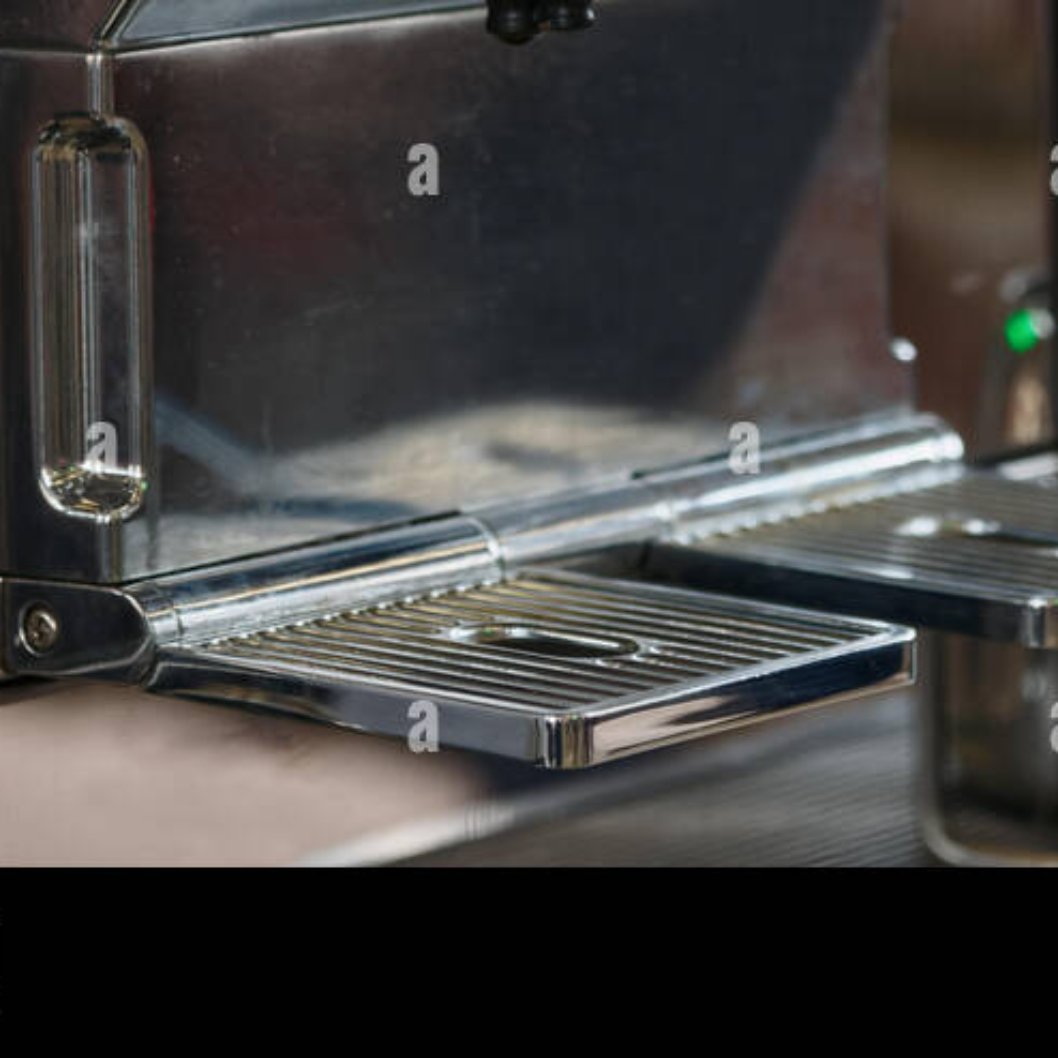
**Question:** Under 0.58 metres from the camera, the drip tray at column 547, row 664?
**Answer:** nope

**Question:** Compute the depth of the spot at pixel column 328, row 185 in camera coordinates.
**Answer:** It's roughly 1.47 metres from the lens.

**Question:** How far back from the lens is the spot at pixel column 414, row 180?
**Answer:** Roughly 1.49 metres from the viewpoint.

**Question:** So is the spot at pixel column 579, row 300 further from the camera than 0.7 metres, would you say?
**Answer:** yep

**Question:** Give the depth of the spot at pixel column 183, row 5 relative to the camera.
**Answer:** About 1.40 metres from the camera.

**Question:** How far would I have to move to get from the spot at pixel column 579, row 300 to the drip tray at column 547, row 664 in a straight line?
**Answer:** Roughly 0.16 metres in a straight line.

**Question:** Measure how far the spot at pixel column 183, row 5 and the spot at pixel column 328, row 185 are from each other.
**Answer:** I'd say 0.08 metres.

